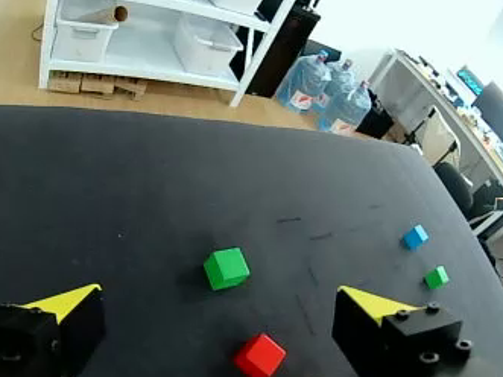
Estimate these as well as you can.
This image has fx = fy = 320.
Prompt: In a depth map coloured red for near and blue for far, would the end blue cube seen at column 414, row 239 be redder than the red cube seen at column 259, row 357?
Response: No

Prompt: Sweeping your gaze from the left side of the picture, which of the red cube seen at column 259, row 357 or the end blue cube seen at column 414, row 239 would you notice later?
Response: The end blue cube

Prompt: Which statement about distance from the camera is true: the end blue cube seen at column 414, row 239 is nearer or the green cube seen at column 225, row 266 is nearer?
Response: The green cube is nearer

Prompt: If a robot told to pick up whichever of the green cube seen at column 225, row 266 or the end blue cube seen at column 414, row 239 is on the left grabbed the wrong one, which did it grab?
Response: The end blue cube

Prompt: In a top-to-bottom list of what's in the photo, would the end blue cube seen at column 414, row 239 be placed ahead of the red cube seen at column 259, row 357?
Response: Yes

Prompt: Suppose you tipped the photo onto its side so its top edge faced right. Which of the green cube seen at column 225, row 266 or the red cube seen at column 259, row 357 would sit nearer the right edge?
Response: The green cube

